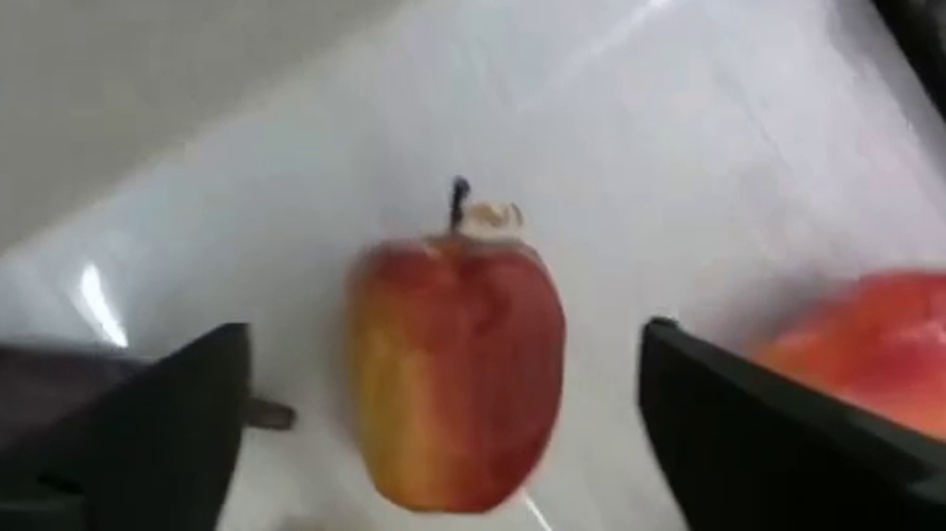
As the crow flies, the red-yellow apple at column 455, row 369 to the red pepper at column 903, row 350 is one hundred sixty-six millimetres.
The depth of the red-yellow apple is one hundred seventy-nine millimetres.
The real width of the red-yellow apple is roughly sixty-two millimetres.
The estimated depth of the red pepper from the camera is two hundred twenty-nine millimetres.
